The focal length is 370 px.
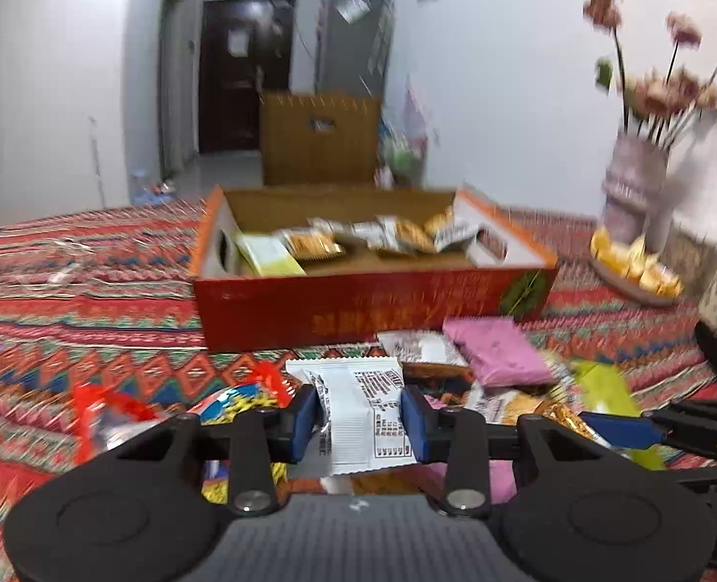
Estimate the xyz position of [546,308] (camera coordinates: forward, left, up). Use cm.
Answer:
(37.7, -21.3, -1.9)

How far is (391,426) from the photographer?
0.133 meters

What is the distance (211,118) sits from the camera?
3.986m

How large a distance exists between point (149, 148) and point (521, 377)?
335.7 centimetres

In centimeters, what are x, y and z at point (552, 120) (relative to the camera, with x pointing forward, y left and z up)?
(95.0, -61.1, 54.5)

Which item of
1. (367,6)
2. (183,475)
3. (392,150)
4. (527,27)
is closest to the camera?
(183,475)

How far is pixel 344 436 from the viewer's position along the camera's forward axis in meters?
0.129

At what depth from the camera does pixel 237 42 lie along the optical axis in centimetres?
353.7

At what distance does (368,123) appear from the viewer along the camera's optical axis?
111.6 cm

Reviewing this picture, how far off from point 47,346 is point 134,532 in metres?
0.326

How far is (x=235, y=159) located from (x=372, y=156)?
3.480m

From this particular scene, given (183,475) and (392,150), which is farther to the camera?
(392,150)

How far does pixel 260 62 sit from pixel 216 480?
4.768 m

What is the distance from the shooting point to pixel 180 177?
3335 mm

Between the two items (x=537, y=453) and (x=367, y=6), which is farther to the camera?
(x=367, y=6)

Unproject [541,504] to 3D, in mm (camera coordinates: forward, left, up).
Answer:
(51, -33, -38)

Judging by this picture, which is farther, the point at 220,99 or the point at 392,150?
the point at 220,99

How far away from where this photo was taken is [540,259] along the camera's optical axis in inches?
13.47

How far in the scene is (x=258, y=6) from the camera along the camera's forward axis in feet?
10.838

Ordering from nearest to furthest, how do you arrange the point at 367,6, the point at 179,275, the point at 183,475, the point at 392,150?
the point at 183,475, the point at 179,275, the point at 392,150, the point at 367,6

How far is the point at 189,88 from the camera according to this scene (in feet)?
11.661

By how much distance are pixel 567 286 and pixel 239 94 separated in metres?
4.608

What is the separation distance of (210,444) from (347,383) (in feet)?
0.226
